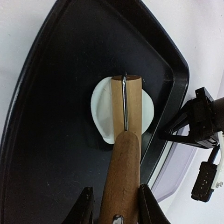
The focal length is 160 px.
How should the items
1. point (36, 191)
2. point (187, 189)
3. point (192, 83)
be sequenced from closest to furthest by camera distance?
point (36, 191) → point (192, 83) → point (187, 189)

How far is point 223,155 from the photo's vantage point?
166 mm

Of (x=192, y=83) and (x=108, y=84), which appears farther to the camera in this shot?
(x=192, y=83)

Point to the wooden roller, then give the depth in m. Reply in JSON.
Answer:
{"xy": [117, 105], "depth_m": 0.147}

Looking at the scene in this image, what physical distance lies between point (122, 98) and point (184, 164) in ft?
1.437

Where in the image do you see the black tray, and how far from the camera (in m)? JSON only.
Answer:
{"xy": [38, 140], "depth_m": 0.132}

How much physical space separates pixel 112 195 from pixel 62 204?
0.136 m

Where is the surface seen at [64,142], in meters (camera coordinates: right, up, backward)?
(-0.047, -0.030, -0.151)

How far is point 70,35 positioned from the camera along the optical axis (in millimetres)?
122

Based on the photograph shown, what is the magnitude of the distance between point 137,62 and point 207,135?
128mm

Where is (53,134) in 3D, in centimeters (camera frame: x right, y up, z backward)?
(-5.5, -2.0, -14.1)

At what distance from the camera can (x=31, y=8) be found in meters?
0.094

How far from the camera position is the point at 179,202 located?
23.52 inches

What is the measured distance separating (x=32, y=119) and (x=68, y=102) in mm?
36

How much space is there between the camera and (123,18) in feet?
0.499

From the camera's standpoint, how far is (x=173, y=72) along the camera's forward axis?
24.6 centimetres

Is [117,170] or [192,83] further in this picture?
[192,83]

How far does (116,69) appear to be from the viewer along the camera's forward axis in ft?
0.550

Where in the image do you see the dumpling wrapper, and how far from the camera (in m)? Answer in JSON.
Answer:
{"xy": [101, 109], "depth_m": 0.163}

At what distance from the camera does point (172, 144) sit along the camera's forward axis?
340 mm
